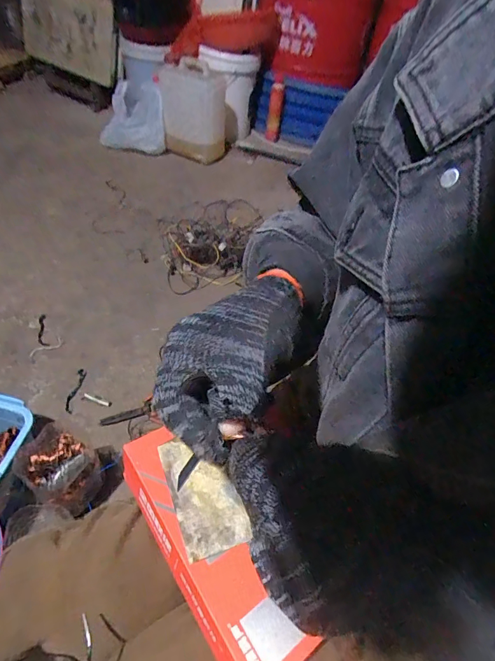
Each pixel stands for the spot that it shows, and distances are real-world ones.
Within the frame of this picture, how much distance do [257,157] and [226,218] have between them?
632mm

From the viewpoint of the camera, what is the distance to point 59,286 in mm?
1057

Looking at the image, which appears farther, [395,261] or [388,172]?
[388,172]

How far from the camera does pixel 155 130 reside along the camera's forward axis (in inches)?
61.16

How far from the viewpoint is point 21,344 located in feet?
3.054

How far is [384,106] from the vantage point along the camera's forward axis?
252 millimetres

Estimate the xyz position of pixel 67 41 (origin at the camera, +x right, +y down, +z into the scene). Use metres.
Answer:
(-0.697, -1.119, 1.449)

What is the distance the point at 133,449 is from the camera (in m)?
0.342

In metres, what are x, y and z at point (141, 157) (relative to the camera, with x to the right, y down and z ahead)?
(-0.431, -0.702, 1.519)

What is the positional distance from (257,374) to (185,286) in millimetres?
958

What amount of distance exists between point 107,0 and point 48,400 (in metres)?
1.614

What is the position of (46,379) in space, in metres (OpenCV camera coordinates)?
(-0.472, 0.116, 0.878)

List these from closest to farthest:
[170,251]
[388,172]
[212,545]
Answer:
[388,172]
[212,545]
[170,251]

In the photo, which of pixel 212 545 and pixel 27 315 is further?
pixel 27 315

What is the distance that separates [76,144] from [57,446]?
1.253 meters

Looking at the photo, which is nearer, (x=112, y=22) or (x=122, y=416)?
(x=122, y=416)

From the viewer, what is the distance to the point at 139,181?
1450 mm

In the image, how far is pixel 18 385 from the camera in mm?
860

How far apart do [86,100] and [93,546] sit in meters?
2.119

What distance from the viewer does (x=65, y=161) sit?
1336 millimetres

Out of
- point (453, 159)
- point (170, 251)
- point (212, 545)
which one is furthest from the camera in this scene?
point (170, 251)

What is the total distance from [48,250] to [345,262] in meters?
1.130

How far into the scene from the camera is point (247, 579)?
286 mm
